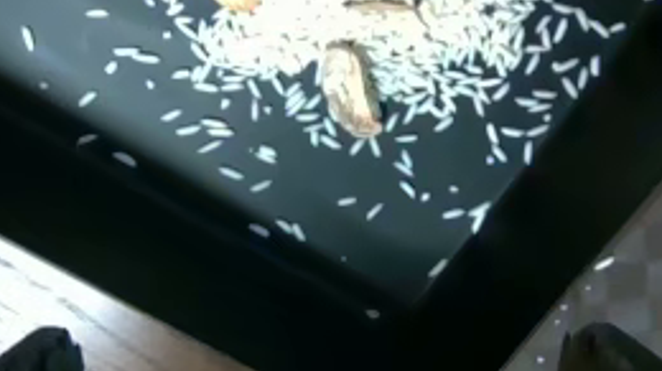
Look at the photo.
### How far is it from the surface at (375, 227) over to the surface at (268, 105)?
[A] 8.3 cm
[B] 2.8 cm
[C] 1.6 cm
[D] 4.8 cm
[D]

### From where the camera sits, does the surface at (334, 265) lie nearer than the surface at (350, 44)?
[A] Yes
[B] No
[B]

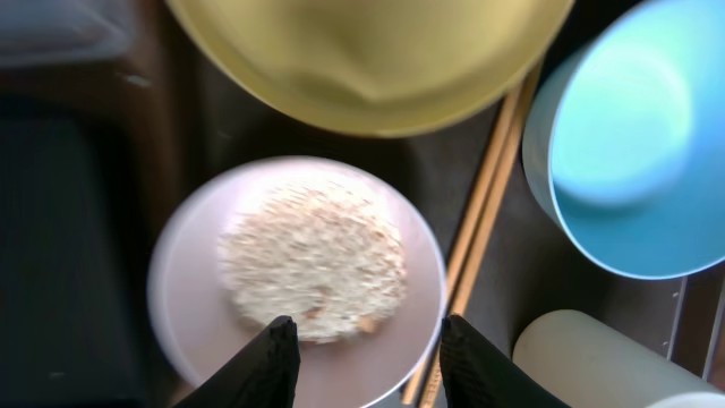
### How far is it from the surface at (218, 263) over to the surface at (218, 92)?
[A] 2.4 cm
[B] 8.3 cm
[C] 4.5 cm
[B]

